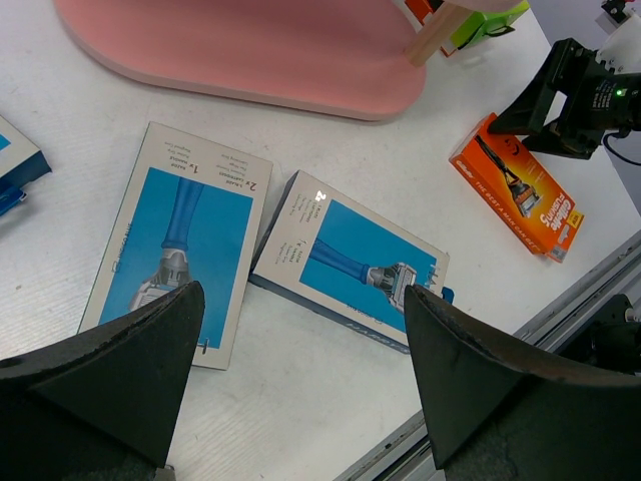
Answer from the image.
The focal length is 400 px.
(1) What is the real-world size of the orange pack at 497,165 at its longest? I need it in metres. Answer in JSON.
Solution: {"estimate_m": 0.202}
